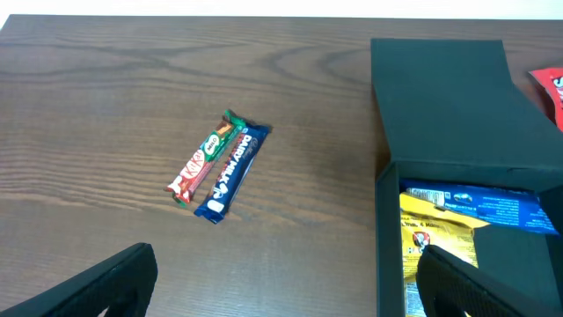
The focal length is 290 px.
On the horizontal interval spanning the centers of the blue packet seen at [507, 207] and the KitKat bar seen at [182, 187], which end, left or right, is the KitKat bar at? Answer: left
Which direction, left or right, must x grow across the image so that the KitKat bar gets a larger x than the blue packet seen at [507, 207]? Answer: left
